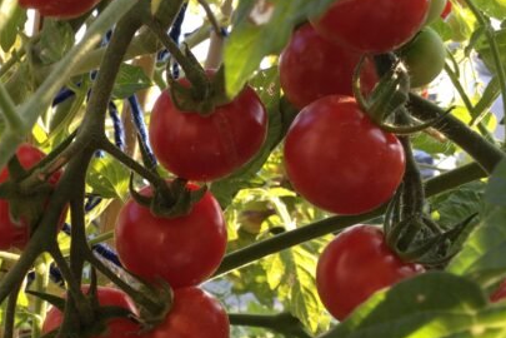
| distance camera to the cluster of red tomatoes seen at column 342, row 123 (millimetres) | 353 |
